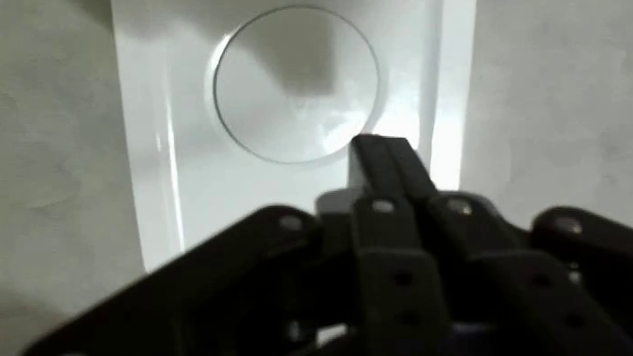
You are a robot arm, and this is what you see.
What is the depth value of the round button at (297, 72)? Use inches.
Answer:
7.9in
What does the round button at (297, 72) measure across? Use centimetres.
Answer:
5.1cm
